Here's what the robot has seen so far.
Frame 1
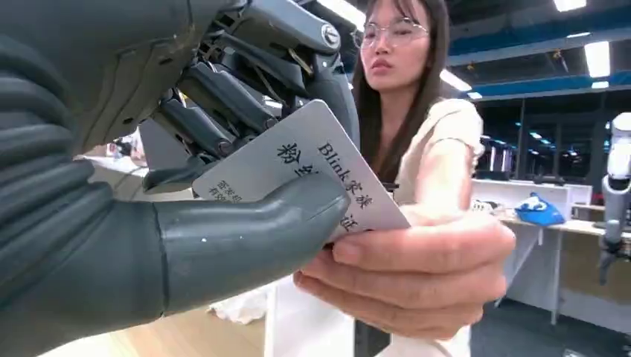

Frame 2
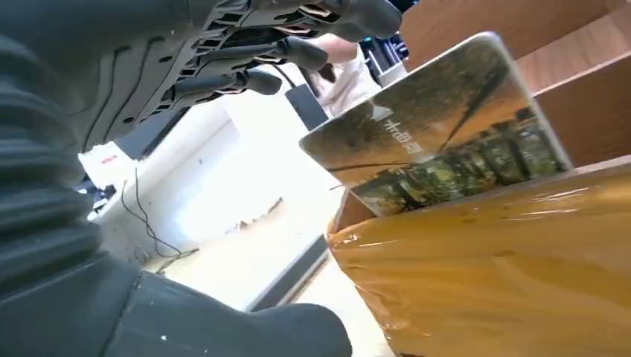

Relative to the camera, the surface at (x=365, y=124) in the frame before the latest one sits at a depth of 680 mm.
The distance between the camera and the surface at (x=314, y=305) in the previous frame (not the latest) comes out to 385 mm.
